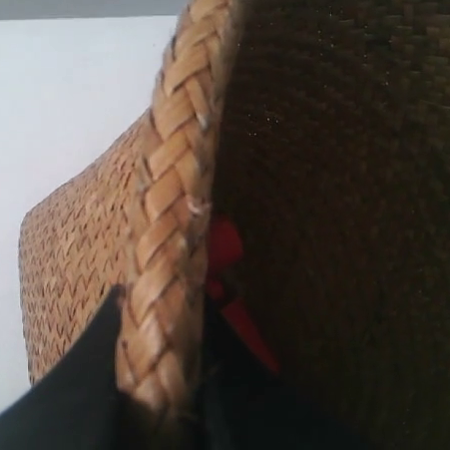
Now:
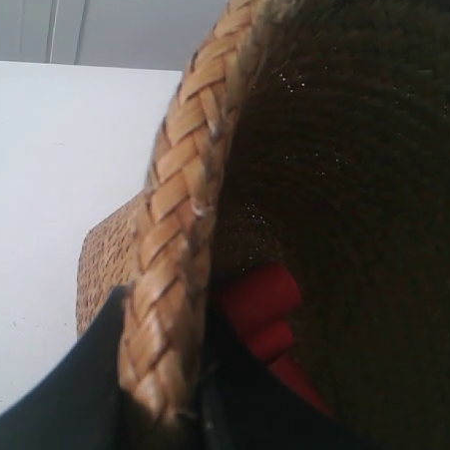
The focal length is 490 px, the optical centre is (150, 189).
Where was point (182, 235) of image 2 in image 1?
moved
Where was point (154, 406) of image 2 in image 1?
moved
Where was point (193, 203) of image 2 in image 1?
moved
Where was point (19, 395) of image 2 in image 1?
out of view
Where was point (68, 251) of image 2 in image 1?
out of view
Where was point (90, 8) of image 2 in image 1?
out of view
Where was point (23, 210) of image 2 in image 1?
out of view
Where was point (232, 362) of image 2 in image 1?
on the gripper
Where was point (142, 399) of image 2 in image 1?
moved
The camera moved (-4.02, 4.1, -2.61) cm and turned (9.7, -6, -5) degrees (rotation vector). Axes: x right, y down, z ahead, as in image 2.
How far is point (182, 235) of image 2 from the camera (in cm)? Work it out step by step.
Same point in image 1: it moved, so can't triangulate
Depth by eye ≈ 7.7 cm
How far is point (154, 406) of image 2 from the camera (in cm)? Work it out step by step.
Same point in image 1: it moved, so can't triangulate
Depth by eye ≈ 6.9 cm
